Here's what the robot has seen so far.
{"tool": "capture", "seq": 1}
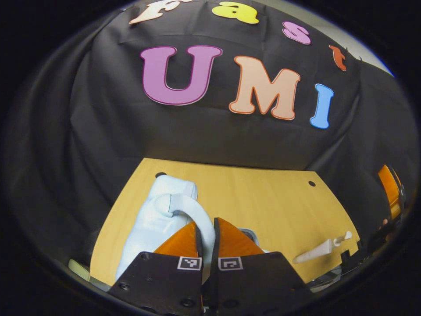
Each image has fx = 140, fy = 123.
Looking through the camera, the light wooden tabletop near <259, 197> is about 21.9 inches away.
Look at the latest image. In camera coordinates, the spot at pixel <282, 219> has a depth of 18.0 inches.
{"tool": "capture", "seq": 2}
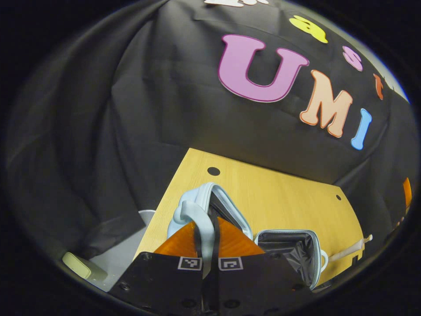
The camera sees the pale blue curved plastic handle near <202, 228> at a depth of 4.4 inches.
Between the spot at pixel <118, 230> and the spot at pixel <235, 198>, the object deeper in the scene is the spot at pixel <118, 230>.
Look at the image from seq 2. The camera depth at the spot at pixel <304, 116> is 18.8 inches.
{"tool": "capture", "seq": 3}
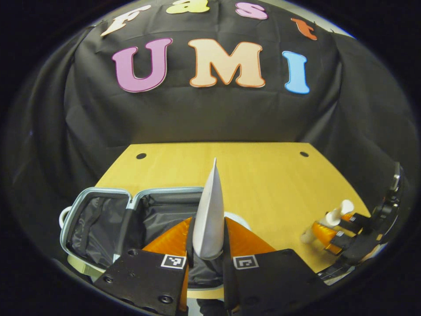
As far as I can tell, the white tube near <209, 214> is 3.9 inches from the camera.
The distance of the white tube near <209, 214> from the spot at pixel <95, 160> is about 38.7 inches.
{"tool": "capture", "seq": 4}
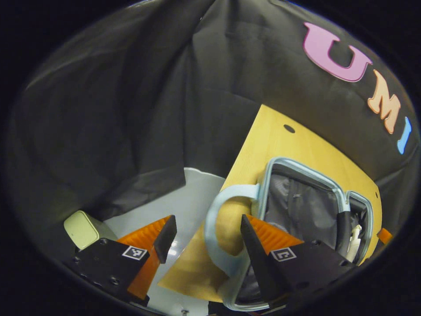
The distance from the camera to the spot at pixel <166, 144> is 27.7 inches.
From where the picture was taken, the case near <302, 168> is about 9.4 inches away.
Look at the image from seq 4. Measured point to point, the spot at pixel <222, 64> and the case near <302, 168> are 21.4 inches apart.
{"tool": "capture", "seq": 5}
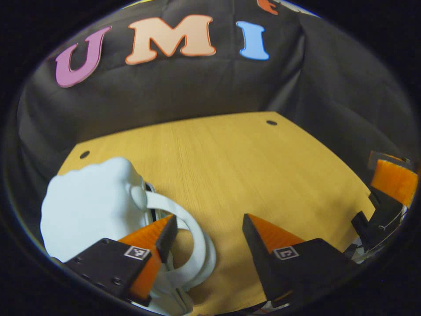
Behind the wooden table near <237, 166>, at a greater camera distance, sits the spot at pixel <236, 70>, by 4.9 inches.
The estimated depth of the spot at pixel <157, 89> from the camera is 18.3 inches.
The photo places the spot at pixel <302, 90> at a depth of 25.2 inches.
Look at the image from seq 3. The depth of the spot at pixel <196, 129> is 26.7 inches.
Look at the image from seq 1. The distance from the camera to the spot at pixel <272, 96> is 20.2 inches.
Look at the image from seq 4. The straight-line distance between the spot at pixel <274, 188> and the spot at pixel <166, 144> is 23.7 inches.
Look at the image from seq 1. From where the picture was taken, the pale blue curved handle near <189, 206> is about 5.2 inches away.
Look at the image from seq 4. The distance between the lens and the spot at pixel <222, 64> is 18.3 inches.
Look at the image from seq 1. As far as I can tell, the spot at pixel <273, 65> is 16.8 inches from the camera.
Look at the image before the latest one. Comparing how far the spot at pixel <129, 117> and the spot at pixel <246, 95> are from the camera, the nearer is the spot at pixel <129, 117>.
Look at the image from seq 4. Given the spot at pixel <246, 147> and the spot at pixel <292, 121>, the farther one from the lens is the spot at pixel <292, 121>.
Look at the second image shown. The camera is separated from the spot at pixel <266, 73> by 15.4 inches.
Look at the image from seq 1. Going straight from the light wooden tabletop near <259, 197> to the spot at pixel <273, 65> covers 25.9 inches.
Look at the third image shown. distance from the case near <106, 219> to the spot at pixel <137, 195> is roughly 5.6 inches
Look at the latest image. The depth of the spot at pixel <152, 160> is 15.6 inches.
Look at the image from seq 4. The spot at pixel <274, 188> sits 9.2 inches from the camera.
